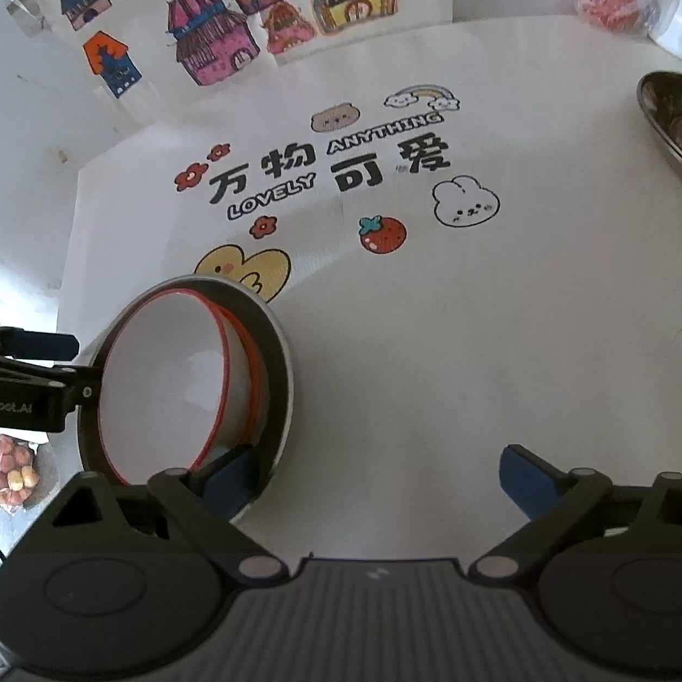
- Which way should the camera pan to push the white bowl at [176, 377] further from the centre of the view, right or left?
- Right.
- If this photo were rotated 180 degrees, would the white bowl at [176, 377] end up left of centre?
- No.
